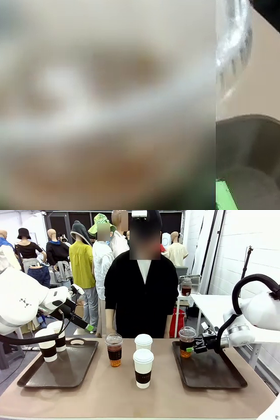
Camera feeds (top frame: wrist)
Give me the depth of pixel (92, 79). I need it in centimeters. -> About 8.1 cm.
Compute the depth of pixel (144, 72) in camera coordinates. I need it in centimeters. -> Pixel (144, 72) sits about 8.2 cm away.
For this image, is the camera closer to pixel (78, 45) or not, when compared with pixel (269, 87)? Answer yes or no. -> yes
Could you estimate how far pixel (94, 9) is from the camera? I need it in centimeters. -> Estimated at 8.0 cm.
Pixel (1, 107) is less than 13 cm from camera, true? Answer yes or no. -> yes
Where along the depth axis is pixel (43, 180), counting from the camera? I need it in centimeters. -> Estimated at 8.0 cm.
